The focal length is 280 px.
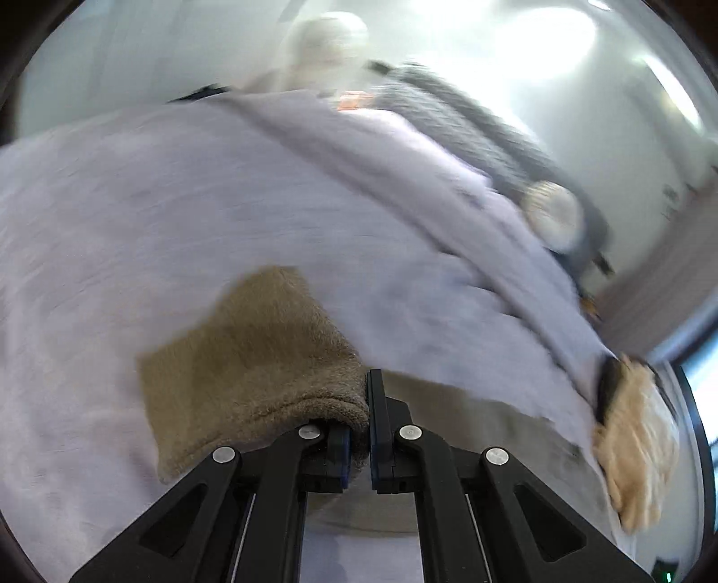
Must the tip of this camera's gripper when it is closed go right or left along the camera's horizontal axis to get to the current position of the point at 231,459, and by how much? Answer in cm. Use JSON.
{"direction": "left", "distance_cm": 3.5}

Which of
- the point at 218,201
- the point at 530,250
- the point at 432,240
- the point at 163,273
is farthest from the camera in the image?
the point at 530,250

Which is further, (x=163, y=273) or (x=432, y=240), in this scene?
(x=432, y=240)

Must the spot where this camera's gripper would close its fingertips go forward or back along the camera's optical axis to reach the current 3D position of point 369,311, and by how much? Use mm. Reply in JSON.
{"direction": "forward", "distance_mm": 134}

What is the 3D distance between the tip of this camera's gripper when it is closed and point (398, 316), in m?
0.159

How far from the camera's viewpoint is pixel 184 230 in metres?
0.211

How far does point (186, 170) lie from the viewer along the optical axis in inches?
10.28

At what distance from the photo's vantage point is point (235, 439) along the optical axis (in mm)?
103

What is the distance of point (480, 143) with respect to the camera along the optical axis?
46.76 inches

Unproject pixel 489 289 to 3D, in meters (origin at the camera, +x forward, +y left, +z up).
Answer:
(0.469, -0.232, 0.029)

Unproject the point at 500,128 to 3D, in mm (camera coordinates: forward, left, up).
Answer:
(1126, -737, 946)

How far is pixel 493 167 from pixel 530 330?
1131 millimetres

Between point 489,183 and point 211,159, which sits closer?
point 211,159

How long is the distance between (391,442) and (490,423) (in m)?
0.232

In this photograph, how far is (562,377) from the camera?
460 mm

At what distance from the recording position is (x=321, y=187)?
1.285 feet

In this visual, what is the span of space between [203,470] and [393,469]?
0.168 ft

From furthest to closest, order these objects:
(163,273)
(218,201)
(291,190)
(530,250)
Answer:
(530,250) → (291,190) → (218,201) → (163,273)

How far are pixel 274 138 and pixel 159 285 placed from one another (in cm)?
39.0

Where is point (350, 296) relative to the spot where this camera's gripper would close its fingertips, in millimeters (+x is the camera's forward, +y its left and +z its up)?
(134, 12, 43)

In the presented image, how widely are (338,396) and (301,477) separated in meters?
0.034

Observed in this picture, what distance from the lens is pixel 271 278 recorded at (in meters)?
0.157

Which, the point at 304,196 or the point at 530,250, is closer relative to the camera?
the point at 304,196

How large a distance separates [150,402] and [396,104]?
1.615 metres

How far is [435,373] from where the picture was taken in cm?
26.3

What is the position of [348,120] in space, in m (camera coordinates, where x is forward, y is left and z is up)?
(0.723, 0.047, 0.574)

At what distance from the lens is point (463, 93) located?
1085 millimetres
